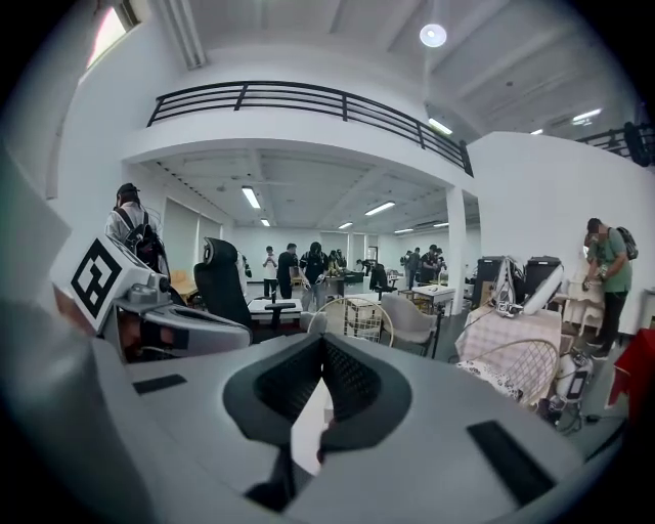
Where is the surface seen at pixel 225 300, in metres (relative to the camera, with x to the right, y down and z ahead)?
(-0.575, 0.227, 0.782)

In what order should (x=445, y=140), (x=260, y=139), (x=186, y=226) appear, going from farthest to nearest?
(x=186, y=226) > (x=445, y=140) > (x=260, y=139)

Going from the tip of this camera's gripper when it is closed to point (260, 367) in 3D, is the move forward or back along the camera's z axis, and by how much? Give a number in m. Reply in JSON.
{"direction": "back", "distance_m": 0.045}

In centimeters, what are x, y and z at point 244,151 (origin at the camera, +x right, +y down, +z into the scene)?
(-123.7, -163.7, 189.0)

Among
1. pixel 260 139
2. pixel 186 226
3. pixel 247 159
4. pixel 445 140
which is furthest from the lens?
pixel 186 226

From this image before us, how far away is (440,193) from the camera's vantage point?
2942 mm

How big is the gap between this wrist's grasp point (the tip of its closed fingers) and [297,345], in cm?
2.1

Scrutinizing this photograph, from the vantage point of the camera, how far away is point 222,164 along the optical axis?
2129 millimetres

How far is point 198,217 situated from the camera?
12.062 feet

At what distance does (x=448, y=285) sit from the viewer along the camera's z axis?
95.46 inches

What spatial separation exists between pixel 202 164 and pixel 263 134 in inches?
63.13

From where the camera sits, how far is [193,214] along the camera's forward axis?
3.425m

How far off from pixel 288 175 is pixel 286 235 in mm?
2803

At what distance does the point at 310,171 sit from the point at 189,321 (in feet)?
10.004

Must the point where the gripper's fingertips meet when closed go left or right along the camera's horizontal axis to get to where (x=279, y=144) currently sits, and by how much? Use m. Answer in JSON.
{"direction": "left", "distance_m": 0.539}

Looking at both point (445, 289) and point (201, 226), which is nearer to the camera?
point (445, 289)

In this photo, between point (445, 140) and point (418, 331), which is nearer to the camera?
point (418, 331)

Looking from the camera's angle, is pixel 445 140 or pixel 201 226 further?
pixel 201 226

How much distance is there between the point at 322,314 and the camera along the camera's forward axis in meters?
2.267

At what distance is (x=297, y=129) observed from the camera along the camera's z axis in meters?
1.475

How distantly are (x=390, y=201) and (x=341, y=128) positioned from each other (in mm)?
2151

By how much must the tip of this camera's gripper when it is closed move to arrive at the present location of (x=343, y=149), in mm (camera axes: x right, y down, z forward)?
(215, -1412, 1554)

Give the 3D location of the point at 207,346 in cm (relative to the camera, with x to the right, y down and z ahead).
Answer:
(-10.9, 7.9, 11.1)

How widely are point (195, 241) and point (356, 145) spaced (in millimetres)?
4734

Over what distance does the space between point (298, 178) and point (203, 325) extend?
3.309m

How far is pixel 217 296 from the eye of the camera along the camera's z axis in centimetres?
70.8

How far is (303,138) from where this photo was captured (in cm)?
150.4
